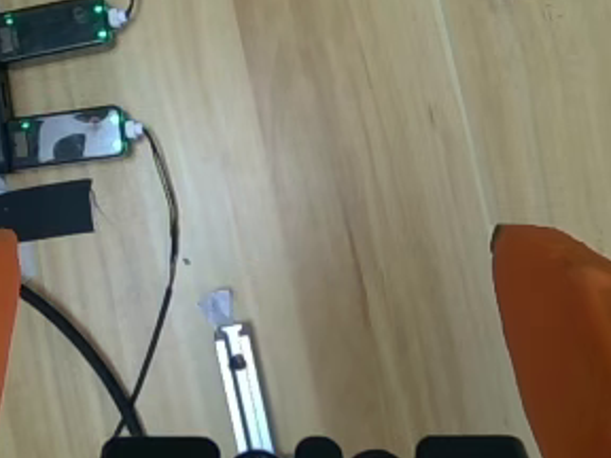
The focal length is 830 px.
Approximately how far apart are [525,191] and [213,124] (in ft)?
0.469

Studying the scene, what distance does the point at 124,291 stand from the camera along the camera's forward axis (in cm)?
37.9

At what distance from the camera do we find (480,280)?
38.0cm

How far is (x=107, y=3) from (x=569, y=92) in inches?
8.43

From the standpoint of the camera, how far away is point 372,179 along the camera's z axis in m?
0.380

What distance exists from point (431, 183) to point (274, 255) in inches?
3.05

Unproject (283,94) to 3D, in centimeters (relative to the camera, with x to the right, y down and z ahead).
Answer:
(-1.1, -6.2, 38.0)

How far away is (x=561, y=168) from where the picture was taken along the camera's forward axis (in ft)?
1.248

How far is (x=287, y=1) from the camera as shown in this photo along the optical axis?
38.1 cm

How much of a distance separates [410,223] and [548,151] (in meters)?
0.069

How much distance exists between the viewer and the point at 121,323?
379 mm

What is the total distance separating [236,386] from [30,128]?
150 mm

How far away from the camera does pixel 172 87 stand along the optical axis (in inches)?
14.96

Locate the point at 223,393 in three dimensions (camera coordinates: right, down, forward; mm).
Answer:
(-38, 74, 378)

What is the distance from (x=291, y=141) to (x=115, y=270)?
0.100 m

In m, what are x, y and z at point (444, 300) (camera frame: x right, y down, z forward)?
(0.061, 0.031, 0.379)

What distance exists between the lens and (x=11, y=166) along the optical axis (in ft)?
1.205

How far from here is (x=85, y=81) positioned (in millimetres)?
380
